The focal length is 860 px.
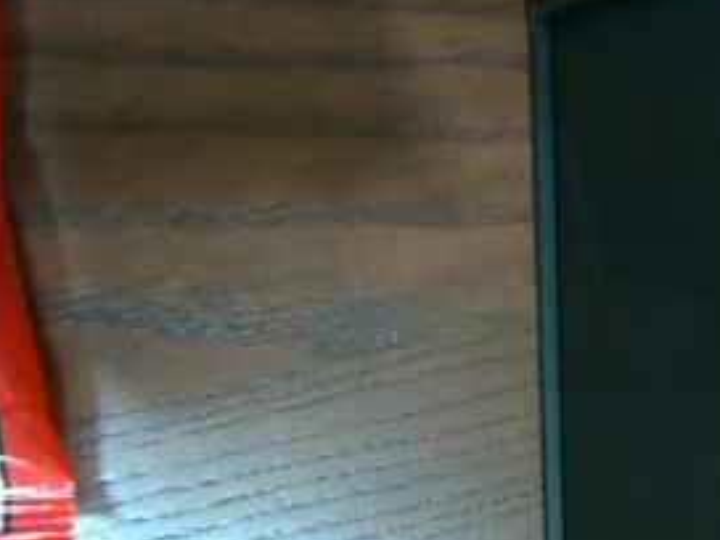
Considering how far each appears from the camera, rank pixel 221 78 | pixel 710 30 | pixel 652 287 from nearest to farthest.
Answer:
1. pixel 710 30
2. pixel 652 287
3. pixel 221 78

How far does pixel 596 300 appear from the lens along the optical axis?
137 mm

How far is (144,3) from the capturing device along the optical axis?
137mm

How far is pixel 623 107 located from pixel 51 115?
8.2 centimetres

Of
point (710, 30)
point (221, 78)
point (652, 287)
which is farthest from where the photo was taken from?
point (221, 78)

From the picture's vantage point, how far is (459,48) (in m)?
0.15

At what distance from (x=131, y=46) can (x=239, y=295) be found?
40 mm

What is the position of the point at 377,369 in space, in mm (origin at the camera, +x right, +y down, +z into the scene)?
(3, 17, 151)

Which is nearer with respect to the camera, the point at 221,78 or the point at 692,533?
the point at 692,533

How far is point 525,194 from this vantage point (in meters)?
0.15

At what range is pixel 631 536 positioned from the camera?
0.13m

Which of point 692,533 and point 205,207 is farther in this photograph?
point 205,207

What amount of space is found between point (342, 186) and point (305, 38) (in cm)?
2.4

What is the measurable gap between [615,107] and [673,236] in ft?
0.08

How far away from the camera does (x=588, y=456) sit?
0.15 m

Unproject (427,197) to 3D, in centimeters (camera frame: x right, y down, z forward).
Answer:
(1.2, -1.2, 14.8)

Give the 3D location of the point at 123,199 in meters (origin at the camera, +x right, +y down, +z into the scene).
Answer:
(-0.034, -0.010, 0.140)

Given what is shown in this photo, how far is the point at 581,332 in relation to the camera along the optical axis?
146mm

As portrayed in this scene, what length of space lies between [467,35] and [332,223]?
0.127ft

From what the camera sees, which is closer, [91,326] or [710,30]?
[710,30]

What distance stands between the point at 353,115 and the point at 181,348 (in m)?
0.05

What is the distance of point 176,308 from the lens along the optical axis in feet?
0.47

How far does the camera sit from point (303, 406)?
149mm
